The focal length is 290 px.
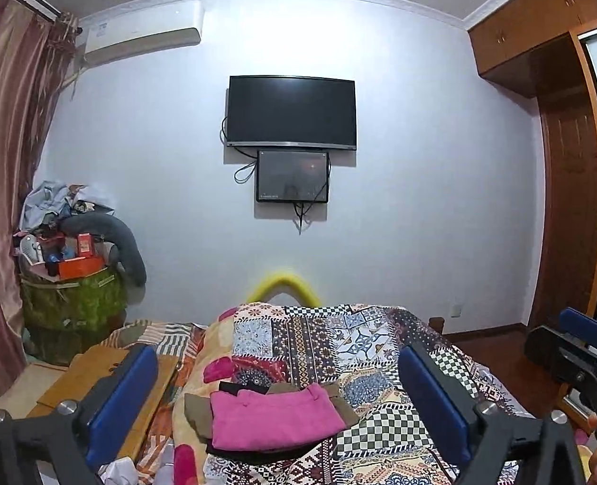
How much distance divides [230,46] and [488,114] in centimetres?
185.5

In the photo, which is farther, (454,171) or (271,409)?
(454,171)

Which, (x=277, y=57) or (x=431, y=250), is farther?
(x=431, y=250)

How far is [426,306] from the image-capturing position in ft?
6.04

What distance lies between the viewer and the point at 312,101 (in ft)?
4.99

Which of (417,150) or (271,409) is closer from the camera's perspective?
(271,409)

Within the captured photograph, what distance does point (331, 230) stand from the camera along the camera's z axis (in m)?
1.70

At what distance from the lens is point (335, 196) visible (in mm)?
1672

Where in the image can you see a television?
(291,112)

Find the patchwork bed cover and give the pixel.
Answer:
(371, 351)

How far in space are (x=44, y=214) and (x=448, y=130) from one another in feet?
8.73

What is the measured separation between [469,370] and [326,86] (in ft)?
5.08

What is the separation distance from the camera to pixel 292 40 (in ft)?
4.97

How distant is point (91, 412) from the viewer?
0.200 feet

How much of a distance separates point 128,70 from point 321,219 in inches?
63.79

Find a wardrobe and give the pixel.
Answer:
(570, 171)

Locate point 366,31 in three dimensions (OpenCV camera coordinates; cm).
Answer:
(48.0, -142.1, 153.9)

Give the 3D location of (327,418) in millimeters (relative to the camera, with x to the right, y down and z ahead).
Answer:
(62, 338, 490)

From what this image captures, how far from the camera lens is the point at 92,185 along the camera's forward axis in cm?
151.0

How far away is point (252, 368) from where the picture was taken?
2.378ft
